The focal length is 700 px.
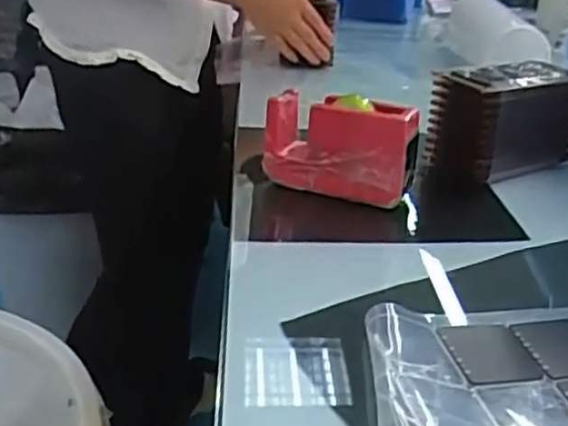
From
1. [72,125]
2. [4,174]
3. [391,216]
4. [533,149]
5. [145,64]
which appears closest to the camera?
[391,216]

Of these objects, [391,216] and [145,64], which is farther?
[145,64]

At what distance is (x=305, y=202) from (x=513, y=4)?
1018 millimetres

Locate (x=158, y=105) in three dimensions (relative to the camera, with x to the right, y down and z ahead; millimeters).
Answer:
(-190, -163, 1090)

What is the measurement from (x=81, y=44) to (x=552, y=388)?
0.782 meters

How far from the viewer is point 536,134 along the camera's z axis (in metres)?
0.691

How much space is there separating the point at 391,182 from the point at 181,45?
56.8 centimetres

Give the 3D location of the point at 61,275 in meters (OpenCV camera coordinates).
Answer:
(-0.434, 0.123, 1.391)

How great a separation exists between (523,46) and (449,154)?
15.12 inches

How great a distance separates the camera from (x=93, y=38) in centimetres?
97.7

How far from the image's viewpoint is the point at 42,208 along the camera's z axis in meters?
1.321

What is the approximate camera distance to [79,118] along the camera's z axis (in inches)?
45.47

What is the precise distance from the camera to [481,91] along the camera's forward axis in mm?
658

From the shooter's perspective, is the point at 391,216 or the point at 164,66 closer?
the point at 391,216

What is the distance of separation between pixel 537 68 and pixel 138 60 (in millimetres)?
552

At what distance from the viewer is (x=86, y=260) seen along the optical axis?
133.2cm

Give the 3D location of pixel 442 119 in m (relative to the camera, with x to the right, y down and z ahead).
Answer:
(0.158, -0.093, 0.703)

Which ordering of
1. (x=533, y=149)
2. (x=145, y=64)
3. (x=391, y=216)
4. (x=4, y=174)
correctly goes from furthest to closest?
(x=4, y=174) → (x=145, y=64) → (x=533, y=149) → (x=391, y=216)

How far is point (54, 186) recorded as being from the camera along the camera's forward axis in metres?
1.291

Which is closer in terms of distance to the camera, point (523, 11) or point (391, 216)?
point (391, 216)

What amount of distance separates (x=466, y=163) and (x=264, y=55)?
472 millimetres

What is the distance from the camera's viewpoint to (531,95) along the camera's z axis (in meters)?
0.670

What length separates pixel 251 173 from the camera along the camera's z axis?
1.320 m
